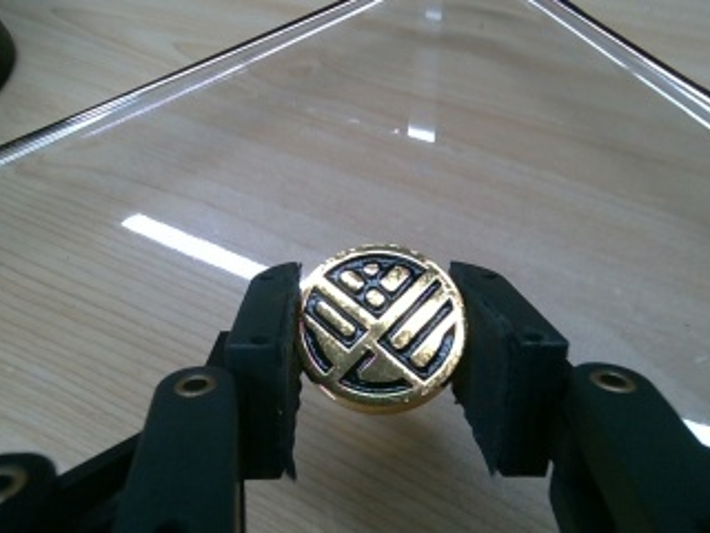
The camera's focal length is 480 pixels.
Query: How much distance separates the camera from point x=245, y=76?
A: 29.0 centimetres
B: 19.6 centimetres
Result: B
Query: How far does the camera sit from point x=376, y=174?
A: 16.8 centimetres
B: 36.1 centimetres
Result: A
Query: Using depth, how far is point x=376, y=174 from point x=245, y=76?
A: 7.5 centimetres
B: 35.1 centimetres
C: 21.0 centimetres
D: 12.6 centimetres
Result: A
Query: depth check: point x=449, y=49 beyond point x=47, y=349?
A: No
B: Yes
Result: B
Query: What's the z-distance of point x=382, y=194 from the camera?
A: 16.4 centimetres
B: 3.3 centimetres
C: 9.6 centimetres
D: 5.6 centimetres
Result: A
